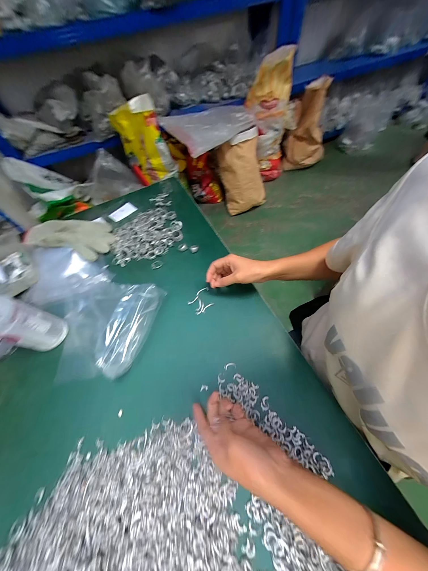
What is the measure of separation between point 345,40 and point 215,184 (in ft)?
4.911

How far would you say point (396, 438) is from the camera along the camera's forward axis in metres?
0.184

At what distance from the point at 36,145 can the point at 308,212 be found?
75.05 inches

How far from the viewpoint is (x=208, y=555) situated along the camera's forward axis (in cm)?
24.6

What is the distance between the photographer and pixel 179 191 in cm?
63.2

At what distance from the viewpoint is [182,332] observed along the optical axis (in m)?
0.408

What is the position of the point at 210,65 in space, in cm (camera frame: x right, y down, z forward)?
(-2.3, -157.1, 136.4)

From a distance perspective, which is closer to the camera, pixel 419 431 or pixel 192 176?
pixel 419 431

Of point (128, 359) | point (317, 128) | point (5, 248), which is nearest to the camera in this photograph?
point (128, 359)

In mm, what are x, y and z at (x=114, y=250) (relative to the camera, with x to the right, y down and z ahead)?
(-271, -96, 523)

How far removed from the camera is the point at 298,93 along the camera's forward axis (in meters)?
1.524

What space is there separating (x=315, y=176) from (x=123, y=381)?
2.210 meters

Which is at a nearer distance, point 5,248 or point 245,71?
point 5,248

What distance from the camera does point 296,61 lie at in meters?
1.548

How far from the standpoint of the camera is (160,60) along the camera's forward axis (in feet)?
3.896

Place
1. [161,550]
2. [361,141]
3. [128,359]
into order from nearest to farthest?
[161,550] < [128,359] < [361,141]

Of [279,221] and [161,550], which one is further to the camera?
[279,221]

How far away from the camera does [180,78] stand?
4.439 ft

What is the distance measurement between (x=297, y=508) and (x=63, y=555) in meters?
0.298

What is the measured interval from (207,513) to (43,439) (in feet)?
0.984

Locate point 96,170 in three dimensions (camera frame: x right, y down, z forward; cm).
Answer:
(-71.7, -69.9, 116.7)

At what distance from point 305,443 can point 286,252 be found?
1403 millimetres

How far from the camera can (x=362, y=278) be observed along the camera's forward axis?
0.219 meters
